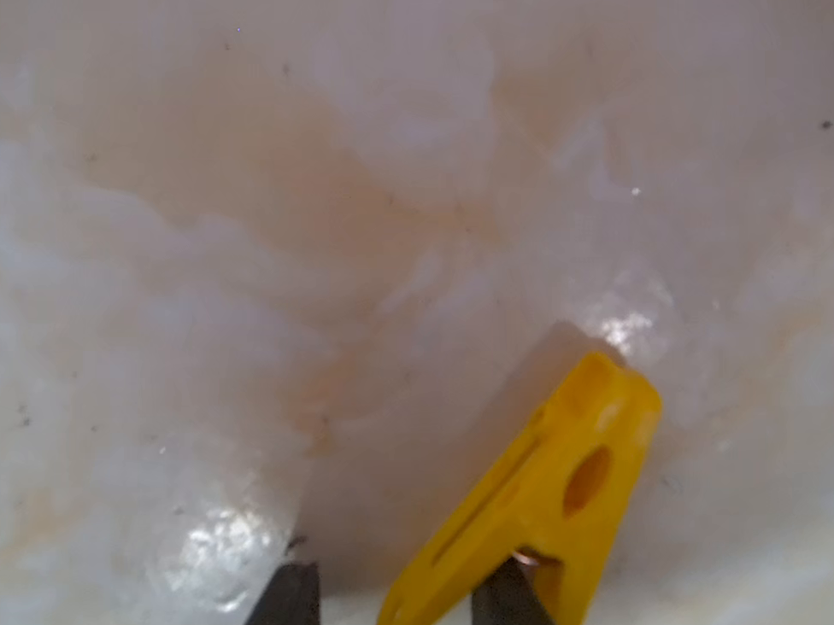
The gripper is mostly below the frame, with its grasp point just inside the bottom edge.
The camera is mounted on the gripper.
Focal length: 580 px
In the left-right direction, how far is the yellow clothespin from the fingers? 20 mm to the right
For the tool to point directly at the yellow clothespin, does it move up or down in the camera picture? up
